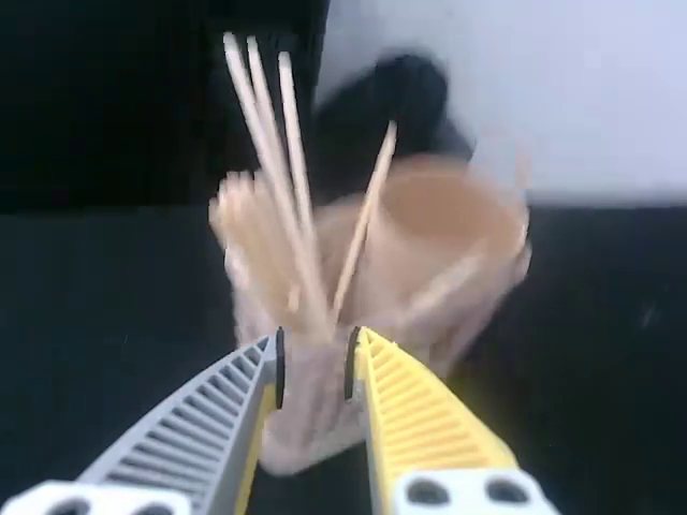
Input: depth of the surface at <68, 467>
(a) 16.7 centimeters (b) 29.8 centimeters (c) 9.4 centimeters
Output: b
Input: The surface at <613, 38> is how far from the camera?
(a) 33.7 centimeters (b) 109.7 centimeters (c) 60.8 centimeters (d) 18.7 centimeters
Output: c
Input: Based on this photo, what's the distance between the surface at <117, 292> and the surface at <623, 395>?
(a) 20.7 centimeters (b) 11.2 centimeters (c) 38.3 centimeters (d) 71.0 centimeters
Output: c
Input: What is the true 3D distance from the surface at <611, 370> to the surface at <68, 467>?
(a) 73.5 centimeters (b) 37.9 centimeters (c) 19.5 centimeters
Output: b
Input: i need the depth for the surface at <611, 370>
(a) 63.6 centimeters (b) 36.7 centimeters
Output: b
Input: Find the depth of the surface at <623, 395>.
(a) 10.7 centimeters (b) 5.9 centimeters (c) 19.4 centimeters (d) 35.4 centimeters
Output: d
